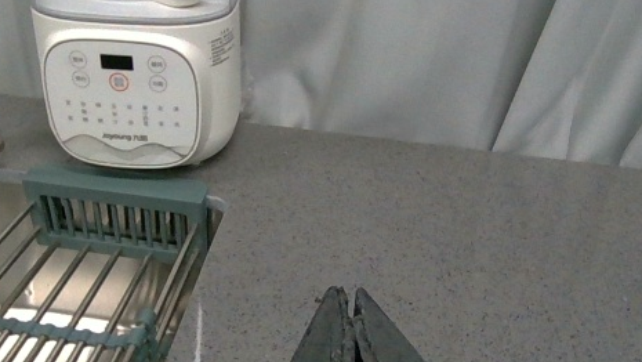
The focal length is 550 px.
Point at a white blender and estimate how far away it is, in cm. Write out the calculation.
Location: (137, 31)
Endpoints: (33, 16), (238, 16)
Size in pixels = 238 - 33 = 205 px
Actual size ≈ 19.2 cm
Depth = focal length · actual size / size in pixels = 550 · 19.2 / 205 = 51.5 cm
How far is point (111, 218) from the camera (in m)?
0.607
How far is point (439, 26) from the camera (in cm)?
61.9
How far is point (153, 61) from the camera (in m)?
0.503
